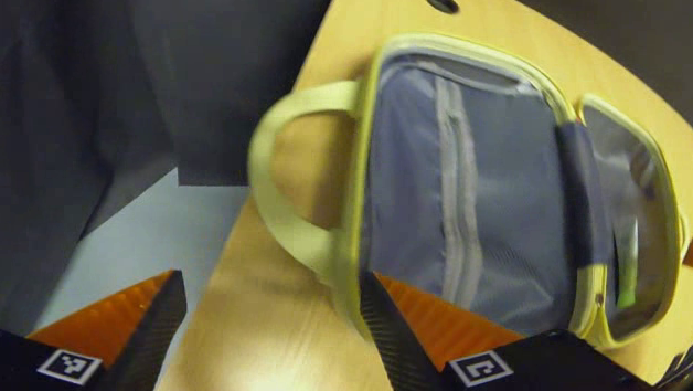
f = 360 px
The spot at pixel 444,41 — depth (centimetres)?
The depth is 29.3 cm.
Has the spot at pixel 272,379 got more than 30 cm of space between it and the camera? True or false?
False.
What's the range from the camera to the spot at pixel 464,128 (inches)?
11.8 in from the camera.
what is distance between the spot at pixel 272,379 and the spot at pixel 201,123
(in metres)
roughly 0.775 m
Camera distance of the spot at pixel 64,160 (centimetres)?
56.5 cm or so.
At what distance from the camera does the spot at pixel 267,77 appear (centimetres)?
72.8 cm or so.
